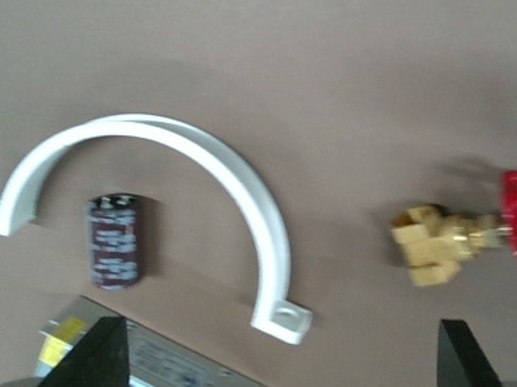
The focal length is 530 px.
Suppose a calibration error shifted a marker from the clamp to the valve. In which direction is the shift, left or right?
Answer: Right
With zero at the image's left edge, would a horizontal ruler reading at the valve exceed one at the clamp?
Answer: Yes
